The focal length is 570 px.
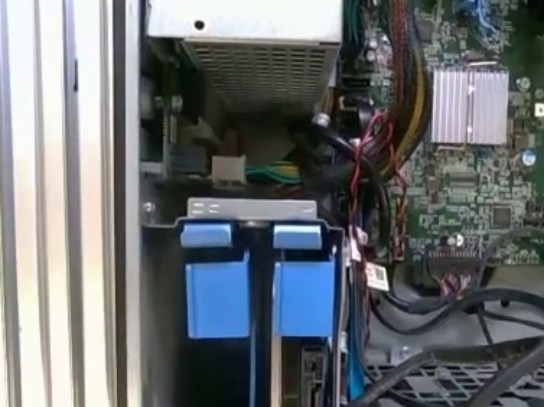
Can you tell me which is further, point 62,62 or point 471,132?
point 62,62

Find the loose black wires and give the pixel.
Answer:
[489,344]

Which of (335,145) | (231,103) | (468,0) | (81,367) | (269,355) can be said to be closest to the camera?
(269,355)

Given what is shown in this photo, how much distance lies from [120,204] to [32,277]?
0.19m

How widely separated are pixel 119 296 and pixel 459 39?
24.7 centimetres

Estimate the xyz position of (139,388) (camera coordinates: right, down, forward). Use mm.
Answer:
(-44, 61, 186)

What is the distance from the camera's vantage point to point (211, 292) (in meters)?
0.20

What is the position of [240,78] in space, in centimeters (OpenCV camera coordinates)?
(-1.2, -5.0, 23.8)

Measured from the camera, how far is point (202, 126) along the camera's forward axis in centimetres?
23.7

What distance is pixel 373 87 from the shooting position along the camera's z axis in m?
0.33

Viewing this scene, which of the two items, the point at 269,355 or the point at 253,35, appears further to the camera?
the point at 269,355

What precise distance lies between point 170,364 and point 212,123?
4.22 inches

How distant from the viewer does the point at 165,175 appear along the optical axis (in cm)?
20.9

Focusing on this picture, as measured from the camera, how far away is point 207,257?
204 millimetres

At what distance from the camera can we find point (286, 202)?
0.643 ft

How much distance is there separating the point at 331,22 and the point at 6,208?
244 mm

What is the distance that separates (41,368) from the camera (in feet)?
1.13

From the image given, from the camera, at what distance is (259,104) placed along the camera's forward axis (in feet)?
0.96
